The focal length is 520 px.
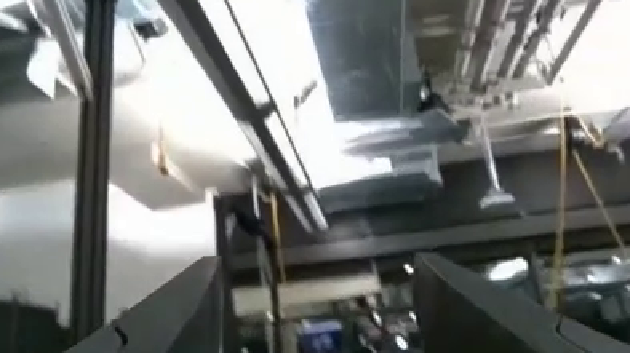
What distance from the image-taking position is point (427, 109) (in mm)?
3143

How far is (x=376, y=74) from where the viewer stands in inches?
104.12

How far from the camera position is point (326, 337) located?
3349 mm

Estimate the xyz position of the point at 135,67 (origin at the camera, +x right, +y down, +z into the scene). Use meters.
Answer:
(-1.116, -0.673, 3.149)

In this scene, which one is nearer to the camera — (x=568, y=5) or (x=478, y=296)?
(x=478, y=296)

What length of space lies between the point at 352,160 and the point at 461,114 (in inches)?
36.26

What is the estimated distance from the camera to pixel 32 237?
3.943m

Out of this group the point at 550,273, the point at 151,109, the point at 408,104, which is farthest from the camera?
the point at 550,273

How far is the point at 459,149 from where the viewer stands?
189.06 inches

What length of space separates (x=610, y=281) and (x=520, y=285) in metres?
0.687

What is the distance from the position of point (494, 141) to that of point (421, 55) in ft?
5.605

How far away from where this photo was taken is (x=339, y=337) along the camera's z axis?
335.7 centimetres

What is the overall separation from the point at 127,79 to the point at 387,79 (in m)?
1.642

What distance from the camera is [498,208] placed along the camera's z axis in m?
4.651

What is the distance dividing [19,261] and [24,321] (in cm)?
104.1

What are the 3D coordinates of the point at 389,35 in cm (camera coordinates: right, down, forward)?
(32.6, -62.6, 235.5)

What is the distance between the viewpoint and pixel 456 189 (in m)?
4.751

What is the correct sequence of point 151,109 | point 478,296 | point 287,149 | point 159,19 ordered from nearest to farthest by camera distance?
point 478,296
point 159,19
point 287,149
point 151,109

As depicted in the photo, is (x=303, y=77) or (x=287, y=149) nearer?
(x=287, y=149)

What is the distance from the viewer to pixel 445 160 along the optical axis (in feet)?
15.940

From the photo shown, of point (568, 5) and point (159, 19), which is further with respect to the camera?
point (568, 5)

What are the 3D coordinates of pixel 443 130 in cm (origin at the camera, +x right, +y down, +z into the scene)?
(85.2, -30.9, 354.4)

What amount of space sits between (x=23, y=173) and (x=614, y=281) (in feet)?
15.993
